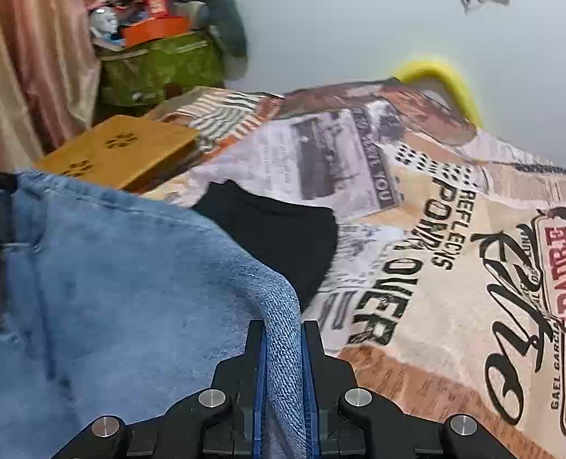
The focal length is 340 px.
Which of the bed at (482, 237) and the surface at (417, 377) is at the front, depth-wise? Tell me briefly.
Going with the surface at (417, 377).
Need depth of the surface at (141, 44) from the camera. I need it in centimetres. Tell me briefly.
I'd say 120.3 centimetres.
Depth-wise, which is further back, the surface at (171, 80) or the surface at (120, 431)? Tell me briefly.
The surface at (171, 80) is more distant.
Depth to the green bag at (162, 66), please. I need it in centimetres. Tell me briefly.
127.4 centimetres, roughly.
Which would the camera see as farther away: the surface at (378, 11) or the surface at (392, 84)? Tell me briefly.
Probably the surface at (378, 11).
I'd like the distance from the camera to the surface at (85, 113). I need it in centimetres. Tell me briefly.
Somewhere near 138.5 centimetres.
